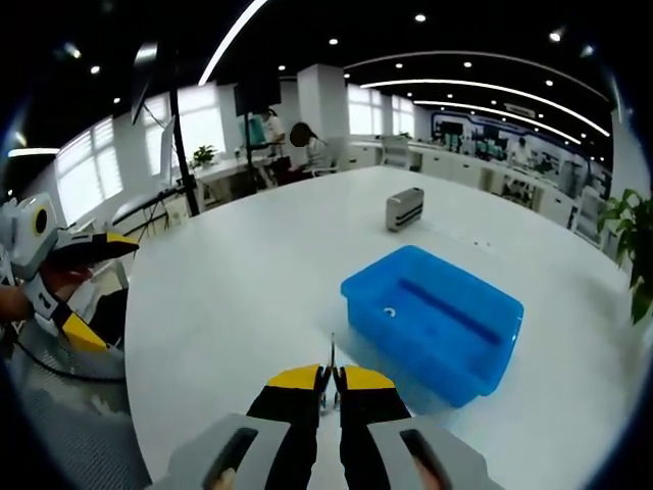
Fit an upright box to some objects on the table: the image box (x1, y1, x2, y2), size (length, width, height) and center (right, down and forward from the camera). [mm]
- blue plastic bin: [341, 246, 523, 407], [175, 122, 50], [112, 71, 183] mm

